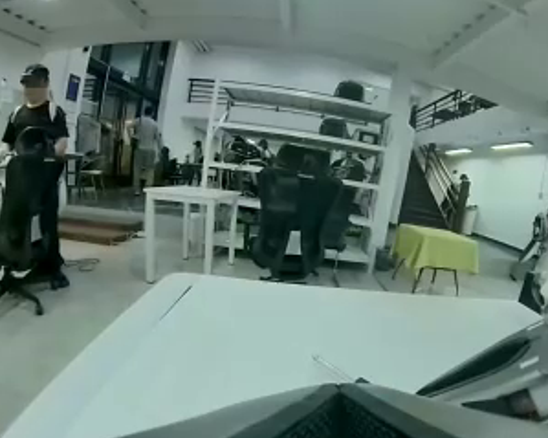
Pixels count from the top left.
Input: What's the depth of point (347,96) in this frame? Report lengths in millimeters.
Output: 2845 millimeters
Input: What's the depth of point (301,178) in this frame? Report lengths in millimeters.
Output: 1607 millimeters
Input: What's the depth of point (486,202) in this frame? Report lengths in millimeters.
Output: 5139 millimeters
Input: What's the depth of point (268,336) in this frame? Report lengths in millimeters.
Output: 291 millimeters
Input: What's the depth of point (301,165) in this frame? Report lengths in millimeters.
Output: 1603 millimeters
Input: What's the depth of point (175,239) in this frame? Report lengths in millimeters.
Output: 3651 millimeters
